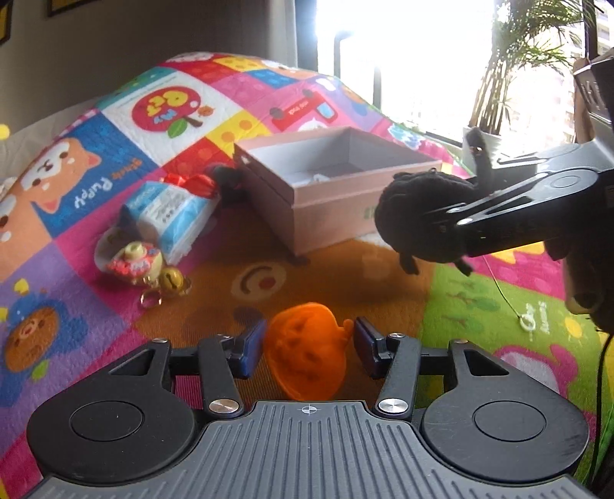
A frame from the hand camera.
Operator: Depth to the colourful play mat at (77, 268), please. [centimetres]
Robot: roughly 25.1 cm
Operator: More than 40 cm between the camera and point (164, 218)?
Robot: no
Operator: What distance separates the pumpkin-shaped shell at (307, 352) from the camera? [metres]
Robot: roughly 0.123 m
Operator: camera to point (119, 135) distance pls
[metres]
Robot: roughly 0.368 m
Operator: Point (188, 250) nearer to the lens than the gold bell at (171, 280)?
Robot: no
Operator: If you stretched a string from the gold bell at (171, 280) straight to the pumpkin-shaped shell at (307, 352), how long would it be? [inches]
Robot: roughly 5.9 in
